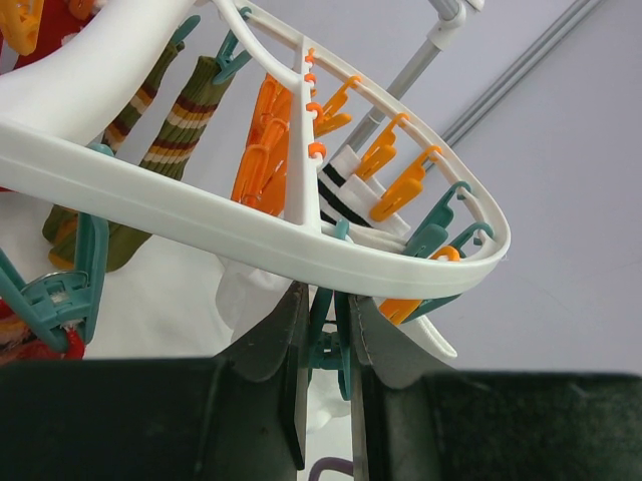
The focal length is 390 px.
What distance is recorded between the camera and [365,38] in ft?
2.036

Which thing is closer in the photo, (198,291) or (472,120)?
(198,291)

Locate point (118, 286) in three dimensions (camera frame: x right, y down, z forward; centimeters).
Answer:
(-28.0, 6.1, 52.5)

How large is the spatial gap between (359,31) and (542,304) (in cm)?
61.6

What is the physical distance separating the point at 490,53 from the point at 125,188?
2.819ft

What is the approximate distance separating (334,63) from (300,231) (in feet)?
0.964

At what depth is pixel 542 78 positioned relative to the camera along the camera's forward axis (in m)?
0.818

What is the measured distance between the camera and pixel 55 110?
0.118 meters

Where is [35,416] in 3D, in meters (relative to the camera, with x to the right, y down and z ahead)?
(-0.024, 0.015, 0.032)

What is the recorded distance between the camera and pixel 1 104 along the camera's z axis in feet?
0.352

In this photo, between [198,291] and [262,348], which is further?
[198,291]

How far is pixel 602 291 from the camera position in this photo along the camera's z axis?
712 mm

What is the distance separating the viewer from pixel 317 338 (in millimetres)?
135

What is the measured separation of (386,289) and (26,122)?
0.387 ft

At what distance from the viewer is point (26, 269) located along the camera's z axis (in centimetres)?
46.1

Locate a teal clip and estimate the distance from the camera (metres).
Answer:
[336,346], 0.136 metres

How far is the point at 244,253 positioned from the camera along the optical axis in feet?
0.369

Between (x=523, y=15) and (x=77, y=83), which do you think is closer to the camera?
(x=77, y=83)

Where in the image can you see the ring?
(252, 235)
